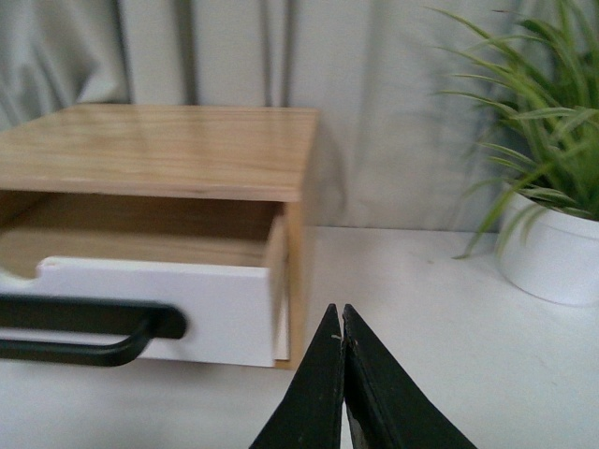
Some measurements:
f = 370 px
**Question:** How far back from the drawer at (215, 304) is the point at (104, 57) along the optical axis?
**Answer:** 29.2 cm

**Question:** Depth to the plant at (552, 253), please.
**Answer:** 45.0 cm

**Question:** Between the drawer at (215, 304) and the plant at (552, 253), how far is it?
**Answer:** 42.5 cm

**Question:** Along the viewing direction, how far away is the point at (171, 186)?
**Answer:** 29.5 cm

**Question:** Estimate depth: the point at (334, 291).
**Answer:** 50.6 cm

**Question:** What is the distance between the camera and the point at (286, 111)?
**Answer:** 50.5 cm

**Question:** Find the distance between the point at (104, 57) and the point at (229, 92).
**Answer:** 18.0 cm

